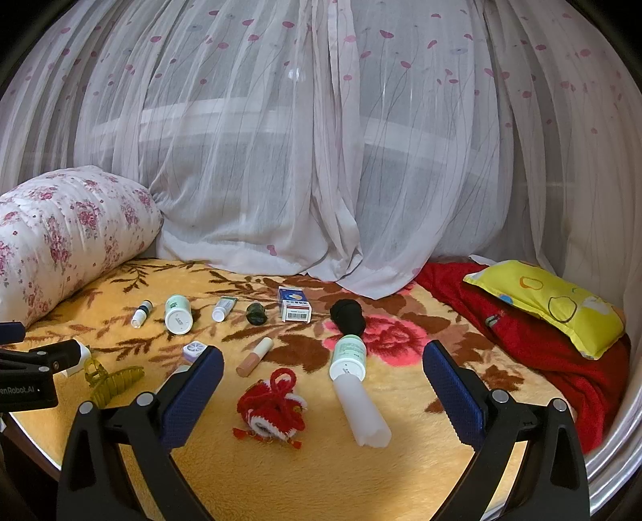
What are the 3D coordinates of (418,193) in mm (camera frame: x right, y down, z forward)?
(257, -229, 606)

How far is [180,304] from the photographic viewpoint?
1.135 feet

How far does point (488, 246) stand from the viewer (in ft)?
2.189

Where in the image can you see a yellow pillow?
[550,305]

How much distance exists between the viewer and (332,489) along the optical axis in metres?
0.132

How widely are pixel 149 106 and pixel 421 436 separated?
1.012m

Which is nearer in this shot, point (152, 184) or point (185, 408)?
point (185, 408)

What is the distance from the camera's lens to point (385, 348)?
0.394 meters

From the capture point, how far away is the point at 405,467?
0.488 feet

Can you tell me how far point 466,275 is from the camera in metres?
0.575

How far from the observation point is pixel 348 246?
616mm

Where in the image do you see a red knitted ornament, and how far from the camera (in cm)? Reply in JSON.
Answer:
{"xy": [273, 409], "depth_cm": 18.0}

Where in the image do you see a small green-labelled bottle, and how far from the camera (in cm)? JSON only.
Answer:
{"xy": [348, 357], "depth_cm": 29.5}

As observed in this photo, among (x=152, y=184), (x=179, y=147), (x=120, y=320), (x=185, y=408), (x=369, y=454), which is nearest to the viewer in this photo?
(x=185, y=408)

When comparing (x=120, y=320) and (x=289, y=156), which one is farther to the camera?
(x=289, y=156)

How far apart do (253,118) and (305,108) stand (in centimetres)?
15.2

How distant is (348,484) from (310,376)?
0.604 ft

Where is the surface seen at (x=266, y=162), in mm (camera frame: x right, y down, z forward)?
(-152, -309, 594)

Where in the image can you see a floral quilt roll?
[68,233]

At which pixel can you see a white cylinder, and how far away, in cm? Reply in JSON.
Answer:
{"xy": [363, 413], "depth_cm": 19.6}

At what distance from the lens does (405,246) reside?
60.7 cm

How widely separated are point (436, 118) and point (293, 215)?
0.509 meters

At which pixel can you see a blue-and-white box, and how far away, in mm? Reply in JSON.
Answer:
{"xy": [295, 305], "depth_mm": 444}
